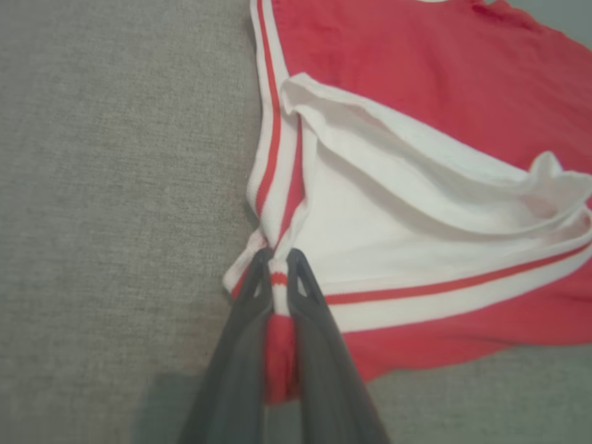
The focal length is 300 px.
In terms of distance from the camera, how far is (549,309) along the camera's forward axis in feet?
0.438

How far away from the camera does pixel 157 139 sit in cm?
12.2

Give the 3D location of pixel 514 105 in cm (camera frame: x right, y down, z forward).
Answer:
(13.3, -7.1, 18.5)

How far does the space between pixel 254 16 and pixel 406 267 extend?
154 mm

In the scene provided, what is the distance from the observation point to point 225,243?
0.361ft

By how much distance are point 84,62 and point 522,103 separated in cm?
24.3

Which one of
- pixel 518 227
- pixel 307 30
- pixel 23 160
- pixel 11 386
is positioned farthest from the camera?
pixel 307 30

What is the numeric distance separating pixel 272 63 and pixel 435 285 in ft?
0.425

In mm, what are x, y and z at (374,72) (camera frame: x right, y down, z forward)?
(43, -83, 169)

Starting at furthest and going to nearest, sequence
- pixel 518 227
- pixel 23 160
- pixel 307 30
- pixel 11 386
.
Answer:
pixel 307 30
pixel 518 227
pixel 23 160
pixel 11 386

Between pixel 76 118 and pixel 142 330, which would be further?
pixel 76 118

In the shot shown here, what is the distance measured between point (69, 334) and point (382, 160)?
0.133 m

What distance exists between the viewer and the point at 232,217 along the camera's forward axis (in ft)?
0.376

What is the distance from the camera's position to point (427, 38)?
0.195 meters

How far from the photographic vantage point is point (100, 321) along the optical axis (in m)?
0.092

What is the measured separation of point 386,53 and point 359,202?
10.7 cm

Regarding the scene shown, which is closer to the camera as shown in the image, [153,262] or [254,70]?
[153,262]

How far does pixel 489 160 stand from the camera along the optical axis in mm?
143

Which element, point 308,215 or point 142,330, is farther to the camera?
point 308,215

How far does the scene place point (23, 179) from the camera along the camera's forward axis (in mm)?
103

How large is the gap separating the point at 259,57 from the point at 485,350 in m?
0.172

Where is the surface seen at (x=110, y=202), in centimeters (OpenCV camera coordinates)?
(-6.8, -0.7, 10.7)

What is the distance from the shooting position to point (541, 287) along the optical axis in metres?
0.133
